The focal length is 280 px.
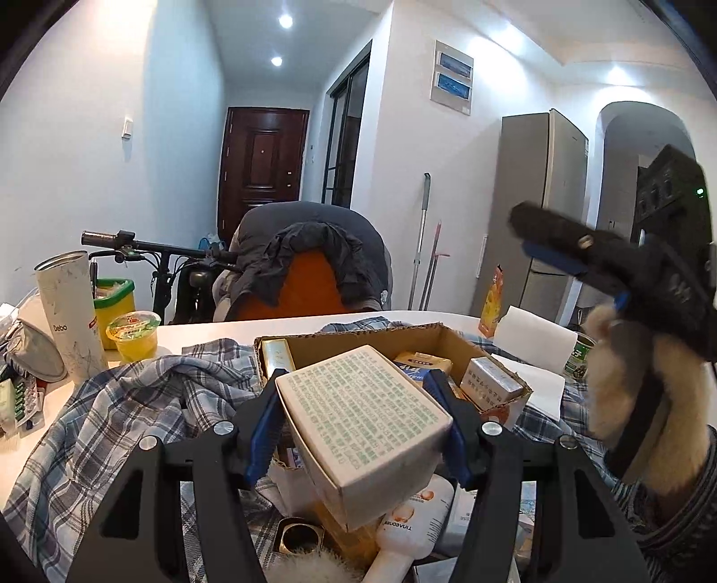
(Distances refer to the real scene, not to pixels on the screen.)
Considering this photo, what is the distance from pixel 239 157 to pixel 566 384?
420.3 centimetres

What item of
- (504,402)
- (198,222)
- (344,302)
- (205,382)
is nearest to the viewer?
(504,402)

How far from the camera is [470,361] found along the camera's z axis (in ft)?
0.81

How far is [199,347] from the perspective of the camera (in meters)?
0.36

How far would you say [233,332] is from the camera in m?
0.42

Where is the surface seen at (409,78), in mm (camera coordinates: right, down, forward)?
(306, -1344, 1229)

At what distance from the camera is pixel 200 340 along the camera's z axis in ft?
1.26

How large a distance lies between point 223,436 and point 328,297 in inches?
27.35

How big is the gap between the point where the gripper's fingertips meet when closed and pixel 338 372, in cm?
3.1

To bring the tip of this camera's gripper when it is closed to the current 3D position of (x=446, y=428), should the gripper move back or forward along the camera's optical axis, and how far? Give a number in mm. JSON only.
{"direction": "back", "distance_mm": 51}

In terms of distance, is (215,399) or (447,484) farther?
(215,399)

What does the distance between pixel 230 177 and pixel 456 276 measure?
3344mm

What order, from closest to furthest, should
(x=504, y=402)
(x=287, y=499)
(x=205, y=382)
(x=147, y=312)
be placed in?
(x=287, y=499) < (x=504, y=402) < (x=205, y=382) < (x=147, y=312)

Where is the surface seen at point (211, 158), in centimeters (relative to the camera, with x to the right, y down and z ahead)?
(-174.4, -170.9, 260.5)

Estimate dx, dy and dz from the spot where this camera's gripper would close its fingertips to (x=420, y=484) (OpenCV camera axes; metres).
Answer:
(0.026, 0.041, -0.036)

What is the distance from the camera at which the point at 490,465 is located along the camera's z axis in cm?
6.1

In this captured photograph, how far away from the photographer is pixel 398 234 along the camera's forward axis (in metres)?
1.61

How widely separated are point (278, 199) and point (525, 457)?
417.0 cm

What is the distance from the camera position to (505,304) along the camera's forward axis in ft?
5.53

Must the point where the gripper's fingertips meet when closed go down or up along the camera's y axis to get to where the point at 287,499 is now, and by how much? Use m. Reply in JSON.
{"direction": "down", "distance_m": 0.090}

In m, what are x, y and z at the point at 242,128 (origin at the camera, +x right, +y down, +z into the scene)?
(-1.650, -2.490, 3.103)

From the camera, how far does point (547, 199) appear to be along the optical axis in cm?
129.5

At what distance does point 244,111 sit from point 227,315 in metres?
3.88

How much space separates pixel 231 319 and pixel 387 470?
0.63 meters

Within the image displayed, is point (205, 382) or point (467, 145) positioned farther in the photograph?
point (467, 145)

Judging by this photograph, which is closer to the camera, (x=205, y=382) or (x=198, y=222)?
(x=205, y=382)

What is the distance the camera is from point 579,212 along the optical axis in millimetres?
1435
